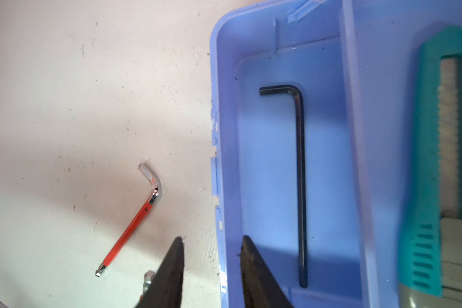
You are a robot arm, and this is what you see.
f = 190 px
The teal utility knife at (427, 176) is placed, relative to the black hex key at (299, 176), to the right in this shot.
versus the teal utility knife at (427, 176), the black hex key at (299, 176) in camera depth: farther
